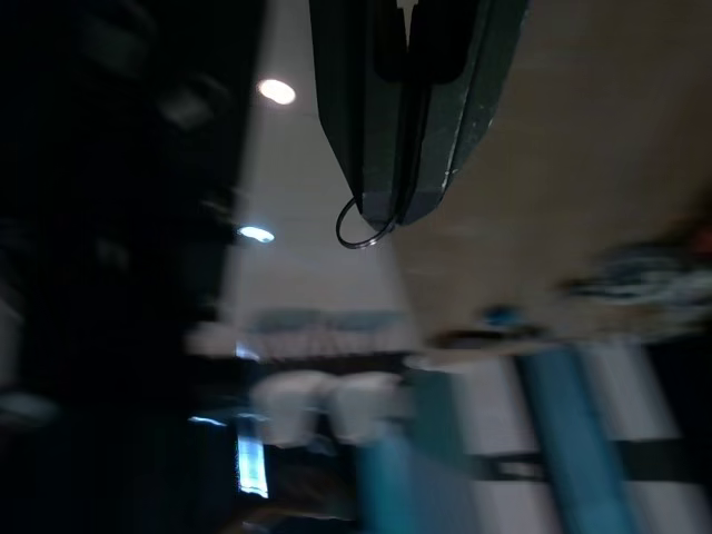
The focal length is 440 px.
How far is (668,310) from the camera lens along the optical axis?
87.3cm

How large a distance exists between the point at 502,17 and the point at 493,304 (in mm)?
836

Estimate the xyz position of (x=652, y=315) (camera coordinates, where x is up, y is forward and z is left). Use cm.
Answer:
(-8.5, 89.4, -60.7)

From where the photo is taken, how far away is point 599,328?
989mm

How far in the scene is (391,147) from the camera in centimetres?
7.7

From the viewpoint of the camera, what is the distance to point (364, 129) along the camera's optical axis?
7.5cm

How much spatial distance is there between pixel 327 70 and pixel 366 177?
20mm

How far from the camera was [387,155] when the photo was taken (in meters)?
0.079

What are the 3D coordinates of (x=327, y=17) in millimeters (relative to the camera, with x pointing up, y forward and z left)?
(39, 66, 4)

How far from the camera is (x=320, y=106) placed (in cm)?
7.6

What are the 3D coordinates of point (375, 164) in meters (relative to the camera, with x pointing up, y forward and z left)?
(0.020, 0.081, -0.004)

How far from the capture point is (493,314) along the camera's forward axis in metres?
0.908

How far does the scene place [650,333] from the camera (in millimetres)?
1007

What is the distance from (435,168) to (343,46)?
0.027 meters

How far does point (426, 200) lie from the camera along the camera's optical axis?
9.0 cm
